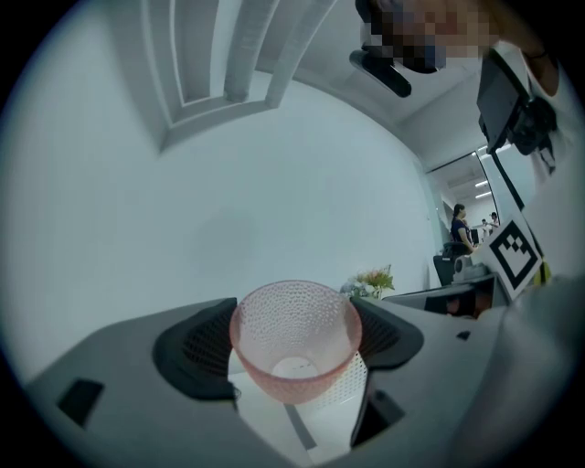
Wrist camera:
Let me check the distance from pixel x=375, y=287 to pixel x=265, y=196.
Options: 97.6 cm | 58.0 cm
58.0 cm
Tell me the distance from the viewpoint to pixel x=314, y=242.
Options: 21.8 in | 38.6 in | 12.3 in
21.8 in
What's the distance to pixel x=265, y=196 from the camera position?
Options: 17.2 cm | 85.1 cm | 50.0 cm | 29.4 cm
50.0 cm
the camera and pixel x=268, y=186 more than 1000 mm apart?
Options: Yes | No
No
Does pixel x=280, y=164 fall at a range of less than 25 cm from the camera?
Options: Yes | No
No
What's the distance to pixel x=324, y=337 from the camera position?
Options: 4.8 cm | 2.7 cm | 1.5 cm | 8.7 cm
8.7 cm
